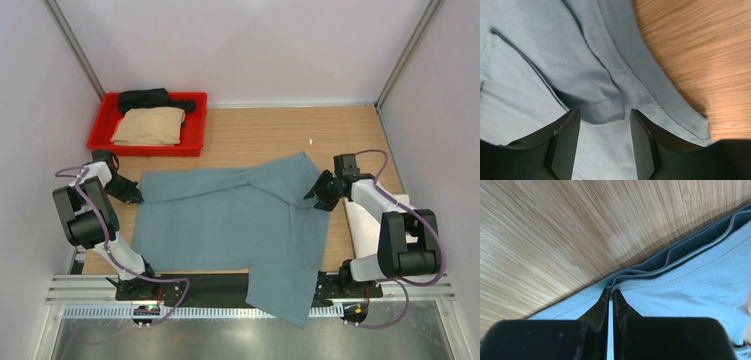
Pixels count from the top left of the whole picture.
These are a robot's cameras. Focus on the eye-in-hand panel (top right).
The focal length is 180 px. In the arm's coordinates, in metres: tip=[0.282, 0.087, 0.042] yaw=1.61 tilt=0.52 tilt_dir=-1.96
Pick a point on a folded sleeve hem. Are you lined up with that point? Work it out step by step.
Folded sleeve hem: pixel (604, 111)
Where the gripper would land: (615, 97)
Offset right in the picture ≈ -0.009 m
Offset up in the picture ≈ -0.016 m
Picture right, in the arm's axes = (cos(yaw), sin(yaw)) = (cos(1.61), sin(1.61)) = (-0.039, 0.999)
Picture up, in the arm's axes = (-sin(yaw), cos(yaw)) = (-0.999, -0.039)
Move = offset right × picture right + offset up × picture up = -0.009 × (-0.039, 0.999) + (-0.016) × (-0.999, -0.039) = (0.016, -0.008) m
Target = tip + move = (0.282, 0.087) + (0.016, -0.008) = (0.298, 0.079) m
Length of the move = √(0.016² + (-0.008)²) = 0.018 m
Lined up (within 0.02 m)? 0.018 < 0.02, so yes
